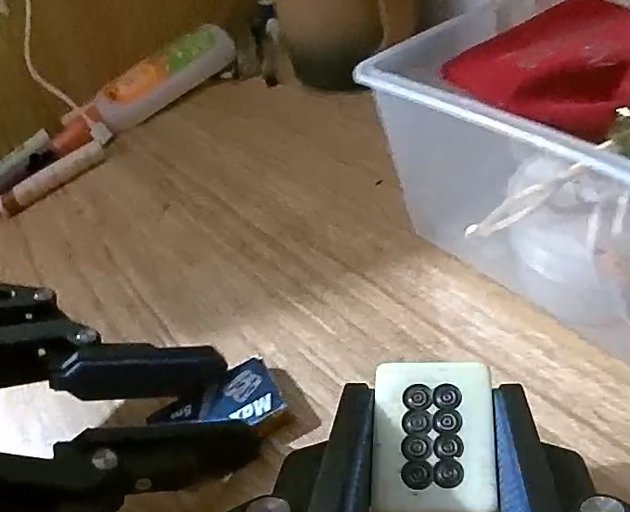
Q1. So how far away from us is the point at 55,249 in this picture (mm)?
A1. 306 millimeters

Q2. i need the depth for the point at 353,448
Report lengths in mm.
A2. 95 millimeters

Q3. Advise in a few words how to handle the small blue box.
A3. Grip it gently to avoid crushing.

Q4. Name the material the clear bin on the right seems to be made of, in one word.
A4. Plastic

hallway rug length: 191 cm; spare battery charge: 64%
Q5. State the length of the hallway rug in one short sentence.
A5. The hallway rug is 191 cm long.

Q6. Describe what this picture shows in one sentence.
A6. Black robot grippers hold a tile with eight black circles and a small blue box above a wooden surface, with a clear bin holding something red and some tubes in the background.

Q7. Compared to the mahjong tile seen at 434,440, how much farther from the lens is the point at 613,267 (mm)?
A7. 29 millimeters

